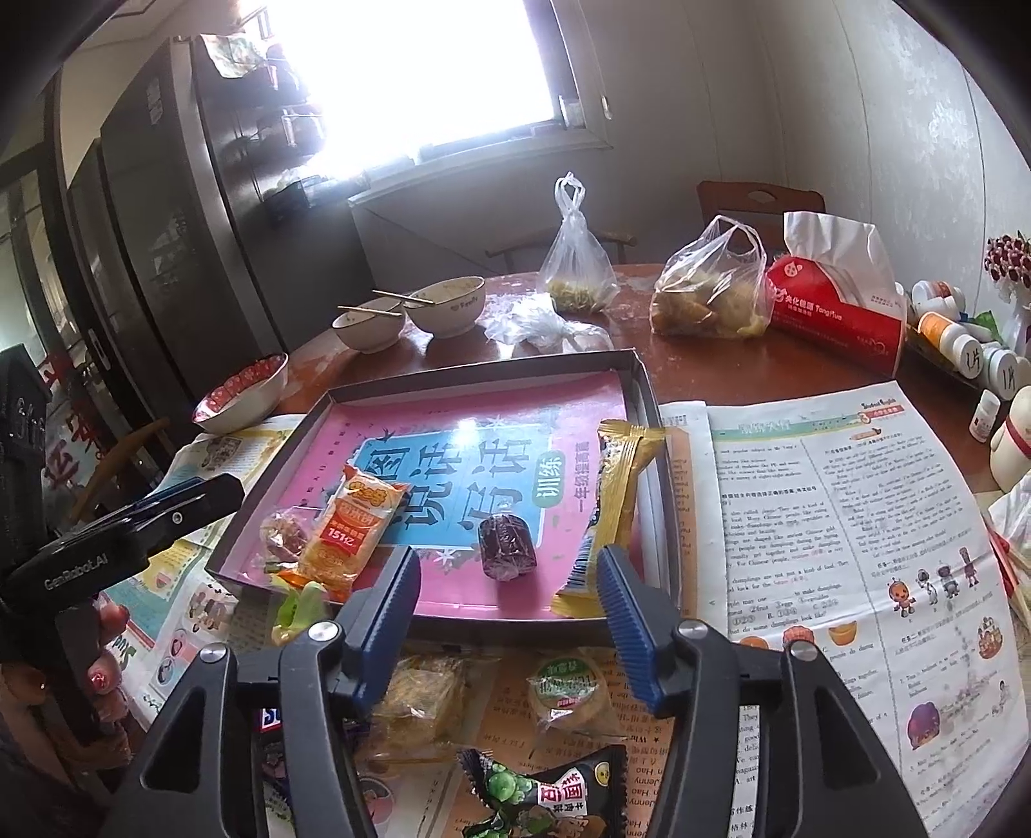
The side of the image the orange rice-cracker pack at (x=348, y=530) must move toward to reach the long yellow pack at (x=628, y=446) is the right.
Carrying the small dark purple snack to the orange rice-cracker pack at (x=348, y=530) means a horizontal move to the left in the frame.
